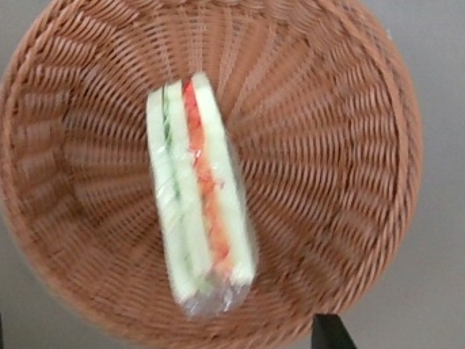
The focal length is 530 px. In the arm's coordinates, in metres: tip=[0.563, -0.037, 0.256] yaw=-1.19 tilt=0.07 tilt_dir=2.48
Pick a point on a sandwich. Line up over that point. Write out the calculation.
Sandwich: at (199, 200)
Spot straight below the gripper: (194, 186)
Offset right in the image ≈ 0.003 m
Offset up in the image ≈ -0.008 m
Image right, in the arm's axes = (cos(yaw), sin(yaw)) = (cos(-1.19), sin(-1.19)) = (0.372, -0.928)
Image up, in the arm's axes = (-sin(yaw), cos(yaw)) = (0.928, 0.372)
Move = offset right · image right + offset up · image up = 0.003 · (0.372, -0.928) + (-0.008) · (0.928, 0.372) = (-0.006, -0.006) m
New position = tip + move = (0.563, -0.037) + (-0.006, -0.006) = (0.557, -0.043) m
Distance to move = √((-0.006)² + (-0.006)²) = 0.008 m
Lined up already (within 0.02 m)? 0.008 < 0.02, so yes
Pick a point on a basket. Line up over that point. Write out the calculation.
Basket: at (61, 227)
Spot straight below the gripper: (194, 186)
Offset right in the image ≈ -0.107 m
Offset up in the image ≈ -0.052 m
Image right, in the arm's axes = (cos(yaw), sin(yaw)) = (cos(-1.19), sin(-1.19)) = (0.372, -0.928)
Image up, in the arm's axes = (-sin(yaw), cos(yaw)) = (0.928, 0.372)
Move = offset right · image right + offset up · image up = -0.107 · (0.372, -0.928) + (-0.052) · (0.928, 0.372) = (-0.088, 0.080) m
New position = tip + move = (0.563, -0.037) + (-0.088, 0.080) = (0.475, 0.043) m
Distance to move = √((-0.088)² + 0.080²) = 0.119 m
Lined up already (within 0.02 m)? 0.119 ≥ 0.02, so no
